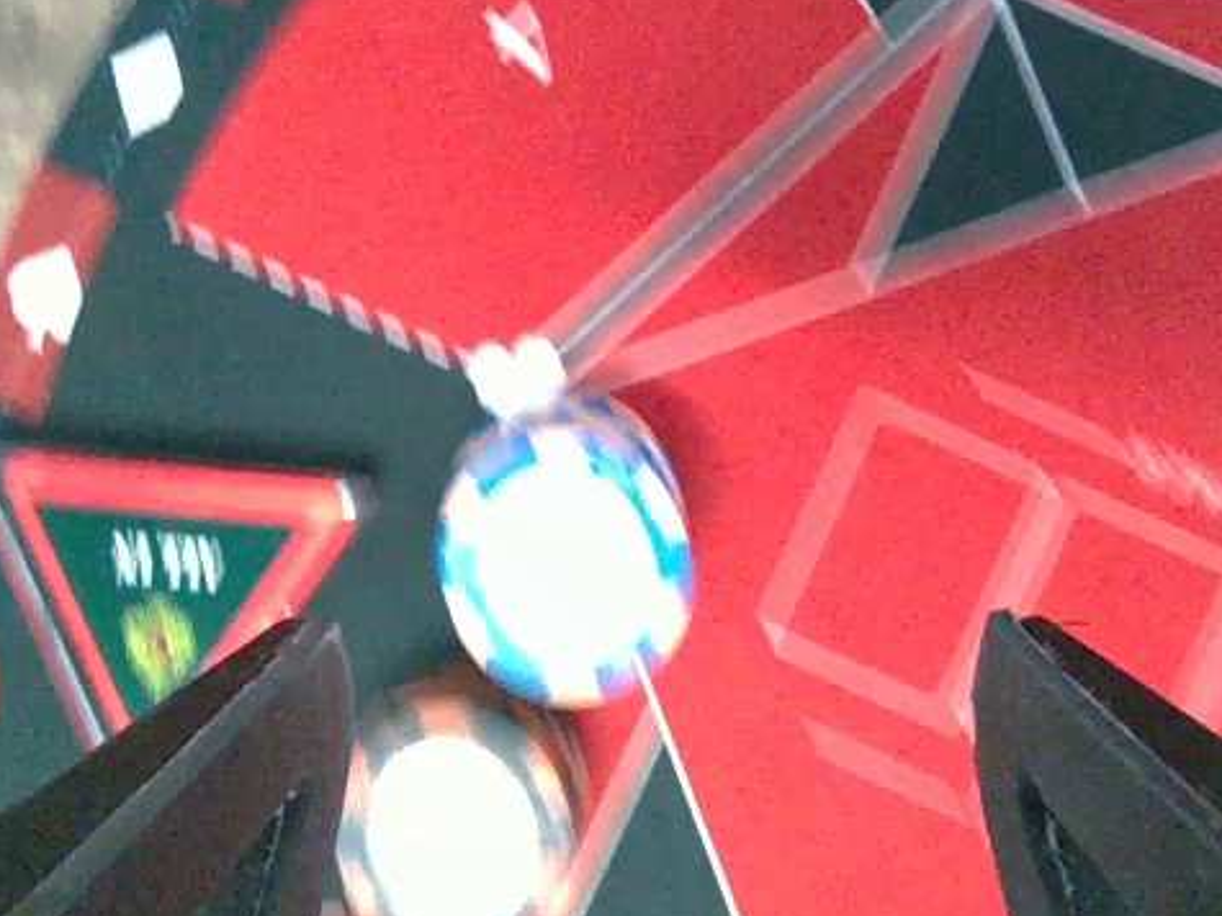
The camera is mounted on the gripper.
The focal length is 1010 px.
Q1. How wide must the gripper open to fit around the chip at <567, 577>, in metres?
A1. 0.040 metres

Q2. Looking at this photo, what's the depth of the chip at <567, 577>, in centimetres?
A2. 15.8 centimetres

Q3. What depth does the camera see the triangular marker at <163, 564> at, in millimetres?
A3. 176 millimetres

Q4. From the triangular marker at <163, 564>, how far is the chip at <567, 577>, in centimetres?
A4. 7.5 centimetres

